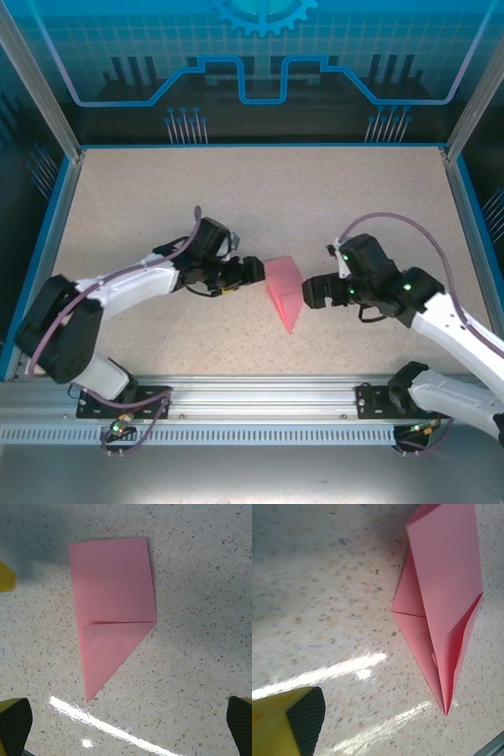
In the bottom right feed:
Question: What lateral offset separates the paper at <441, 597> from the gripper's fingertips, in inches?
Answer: Right 0.7 in

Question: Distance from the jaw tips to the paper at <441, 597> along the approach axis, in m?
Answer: 0.086 m

